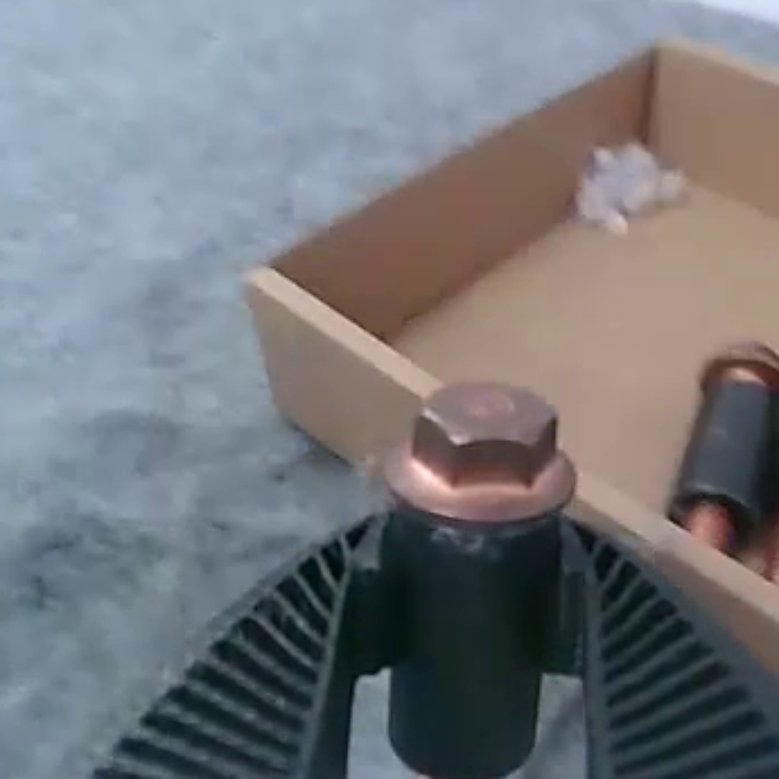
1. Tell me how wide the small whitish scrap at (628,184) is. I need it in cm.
2.4
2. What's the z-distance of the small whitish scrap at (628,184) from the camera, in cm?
31.3
